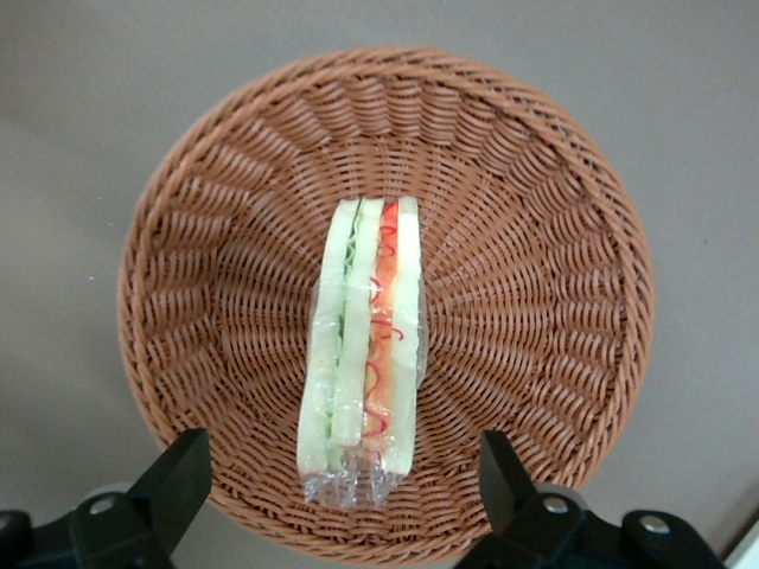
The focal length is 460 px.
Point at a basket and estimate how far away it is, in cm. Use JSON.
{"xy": [539, 296], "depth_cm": 28.9}
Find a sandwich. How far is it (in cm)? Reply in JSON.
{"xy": [362, 345], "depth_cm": 20.4}
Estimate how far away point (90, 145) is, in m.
0.287
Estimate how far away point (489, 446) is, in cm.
13.4
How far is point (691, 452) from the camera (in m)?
0.324
